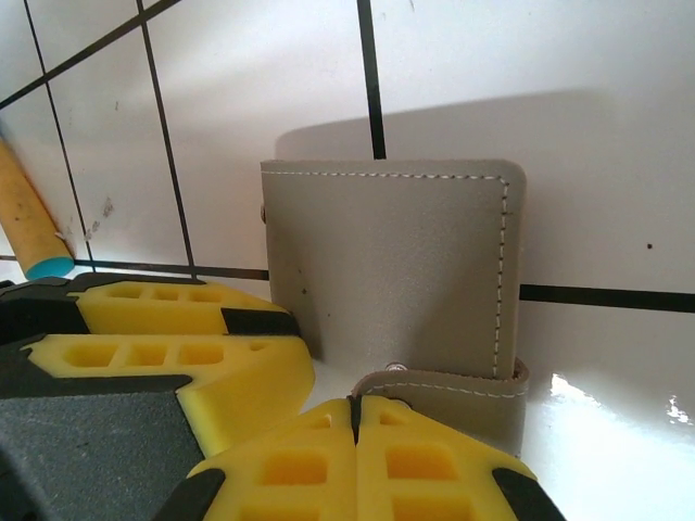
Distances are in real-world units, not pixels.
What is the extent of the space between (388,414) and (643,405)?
0.058 metres

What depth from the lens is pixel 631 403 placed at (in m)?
0.093

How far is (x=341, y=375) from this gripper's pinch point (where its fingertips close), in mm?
30

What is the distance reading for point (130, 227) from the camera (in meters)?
0.207

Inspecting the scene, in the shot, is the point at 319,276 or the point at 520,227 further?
the point at 319,276

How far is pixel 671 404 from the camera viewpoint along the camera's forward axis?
0.292ft

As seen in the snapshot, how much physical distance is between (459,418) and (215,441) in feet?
0.173

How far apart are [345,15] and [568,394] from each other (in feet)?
0.362

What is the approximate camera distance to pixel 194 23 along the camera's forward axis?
0.146 metres

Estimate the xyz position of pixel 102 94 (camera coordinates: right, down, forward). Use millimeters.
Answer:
(-111, -77, 193)

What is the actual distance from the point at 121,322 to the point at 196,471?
0.072 meters

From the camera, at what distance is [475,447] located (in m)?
0.069

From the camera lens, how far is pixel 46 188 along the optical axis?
256 mm

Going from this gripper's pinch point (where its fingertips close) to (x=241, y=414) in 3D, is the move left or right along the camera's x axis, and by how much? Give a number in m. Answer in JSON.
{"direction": "left", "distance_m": 0.026}

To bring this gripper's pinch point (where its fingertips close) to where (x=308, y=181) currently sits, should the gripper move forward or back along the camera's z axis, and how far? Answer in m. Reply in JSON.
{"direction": "forward", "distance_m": 0.022}

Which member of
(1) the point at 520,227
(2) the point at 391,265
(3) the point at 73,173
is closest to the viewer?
(1) the point at 520,227

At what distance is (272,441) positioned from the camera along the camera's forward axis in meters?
0.072

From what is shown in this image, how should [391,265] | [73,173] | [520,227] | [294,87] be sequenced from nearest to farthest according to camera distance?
[520,227], [391,265], [294,87], [73,173]

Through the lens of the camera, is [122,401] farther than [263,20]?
No

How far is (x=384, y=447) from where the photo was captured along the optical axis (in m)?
0.070

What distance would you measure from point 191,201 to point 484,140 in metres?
0.120

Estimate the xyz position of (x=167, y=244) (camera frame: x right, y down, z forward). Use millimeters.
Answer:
(-80, -9, 190)

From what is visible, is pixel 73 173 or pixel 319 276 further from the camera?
pixel 73 173

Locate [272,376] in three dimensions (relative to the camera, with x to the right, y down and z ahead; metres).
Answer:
(-0.019, 0.027, 0.106)

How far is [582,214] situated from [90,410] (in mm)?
106

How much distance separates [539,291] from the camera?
0.327 feet

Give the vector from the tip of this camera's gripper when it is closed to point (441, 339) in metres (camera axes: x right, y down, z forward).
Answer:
(0.019, -0.018, 0.004)
